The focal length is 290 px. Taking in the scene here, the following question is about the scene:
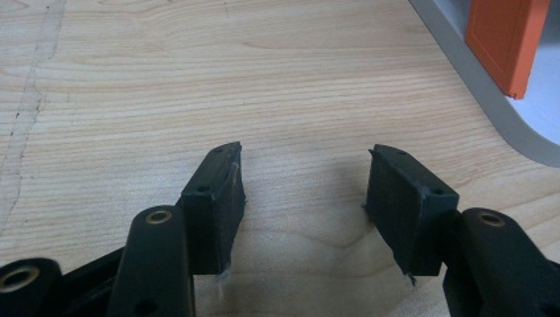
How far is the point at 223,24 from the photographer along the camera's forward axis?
6.28 inches

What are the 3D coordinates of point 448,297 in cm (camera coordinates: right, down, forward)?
(3.8, 3.1, 6.4)

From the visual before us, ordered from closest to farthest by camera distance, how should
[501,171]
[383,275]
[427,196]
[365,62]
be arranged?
[427,196] < [383,275] < [501,171] < [365,62]

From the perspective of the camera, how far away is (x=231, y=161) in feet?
0.282

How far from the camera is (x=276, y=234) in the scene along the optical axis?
0.103 metres

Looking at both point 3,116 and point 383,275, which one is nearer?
point 383,275

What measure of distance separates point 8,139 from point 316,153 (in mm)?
129

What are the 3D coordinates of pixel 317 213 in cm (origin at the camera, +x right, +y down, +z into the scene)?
(1.4, 2.0, 10.7)

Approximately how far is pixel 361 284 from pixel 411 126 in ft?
0.239

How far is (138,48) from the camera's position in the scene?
0.486 feet

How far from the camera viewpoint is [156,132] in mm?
123

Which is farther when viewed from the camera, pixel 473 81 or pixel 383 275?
pixel 473 81

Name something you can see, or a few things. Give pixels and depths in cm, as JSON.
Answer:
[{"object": "orange post", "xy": [506, 44], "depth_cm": 11.6}]

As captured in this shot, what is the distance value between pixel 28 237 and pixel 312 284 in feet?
0.330

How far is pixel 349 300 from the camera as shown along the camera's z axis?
0.306ft

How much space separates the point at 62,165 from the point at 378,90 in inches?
5.57

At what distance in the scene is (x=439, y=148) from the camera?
0.403ft

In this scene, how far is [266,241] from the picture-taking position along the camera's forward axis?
0.335ft
